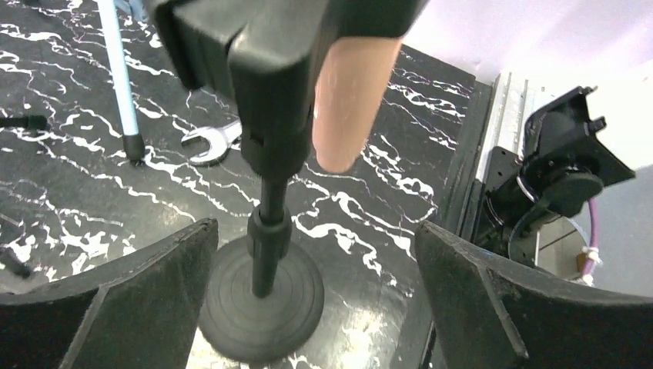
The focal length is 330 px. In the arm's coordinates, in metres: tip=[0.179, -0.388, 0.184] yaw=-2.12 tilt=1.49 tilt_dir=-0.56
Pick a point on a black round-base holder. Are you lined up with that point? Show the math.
Black round-base holder: pixel (255, 328)
Where the gripper would land, going straight down: (281, 317)
Gap right in the picture ≈ -0.021 m
Gap up in the picture ≈ -0.010 m
Picture right, in the arm's axes = (cos(yaw), sin(yaw)) = (cos(-2.12), sin(-2.12)) = (-0.522, -0.853)
Picture up, in the arm's axes = (-sin(yaw), cos(yaw)) = (0.853, -0.522)
Move = gap right × picture right + gap up × picture up = -0.021 × (-0.522, -0.853) + (-0.010) × (0.853, -0.522) = (0.002, 0.023) m
Target = tip + move = (0.179, -0.388) + (0.002, 0.023) = (0.181, -0.365) m
Length of the move = √(0.002² + 0.023²) = 0.023 m
Lined up (within 0.02 m)? 0.023 ≥ 0.02, so no
